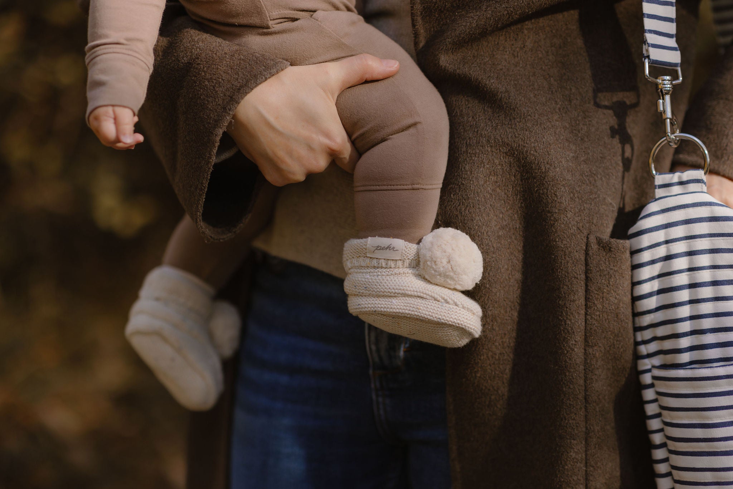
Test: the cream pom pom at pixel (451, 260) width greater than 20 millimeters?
yes

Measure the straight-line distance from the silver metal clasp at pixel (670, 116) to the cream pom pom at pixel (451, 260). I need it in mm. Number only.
205

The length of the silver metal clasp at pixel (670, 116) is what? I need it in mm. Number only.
98

